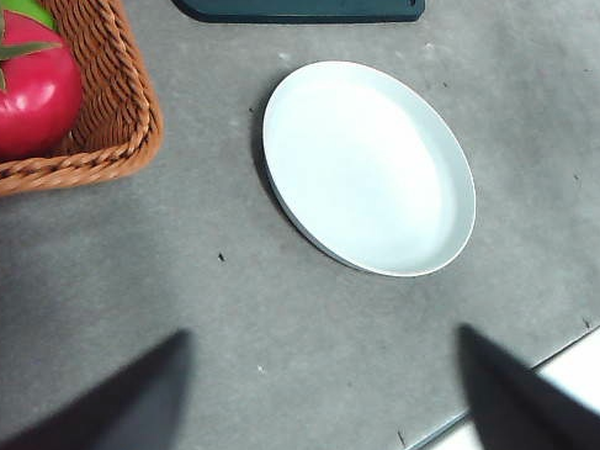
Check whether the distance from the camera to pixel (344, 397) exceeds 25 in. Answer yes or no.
No.
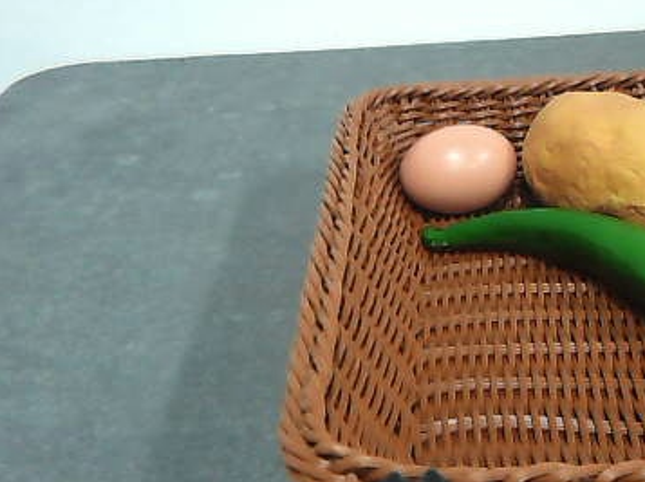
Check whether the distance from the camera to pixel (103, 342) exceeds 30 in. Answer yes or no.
No.
